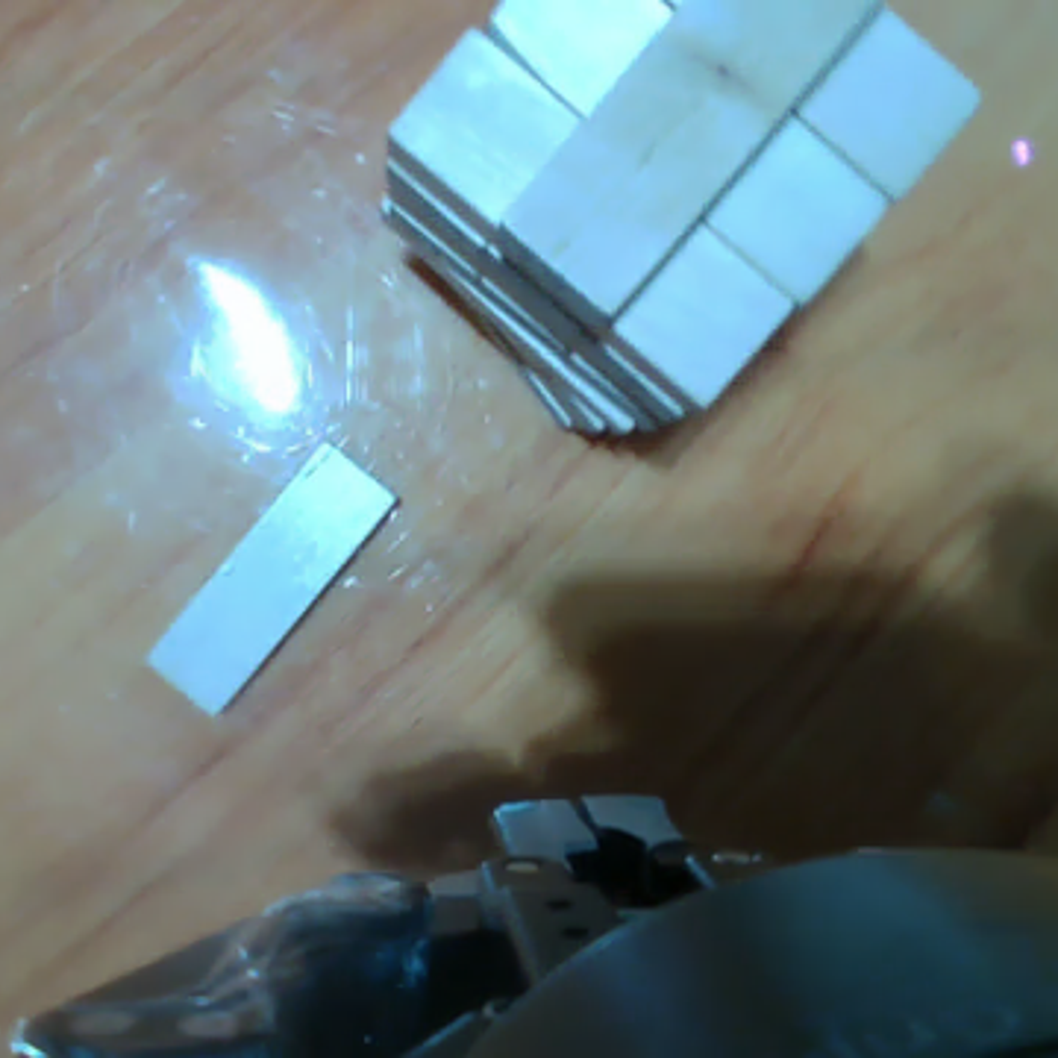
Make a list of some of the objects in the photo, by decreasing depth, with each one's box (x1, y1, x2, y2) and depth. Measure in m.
wooden block: [150, 447, 397, 714]; 0.353 m
wooden block: [391, 29, 579, 232]; 0.239 m
wooden block: [614, 226, 794, 409]; 0.237 m
wooden block: [705, 120, 888, 303]; 0.236 m
wooden block: [799, 12, 979, 200]; 0.235 m
wooden block: [505, 0, 879, 326]; 0.226 m

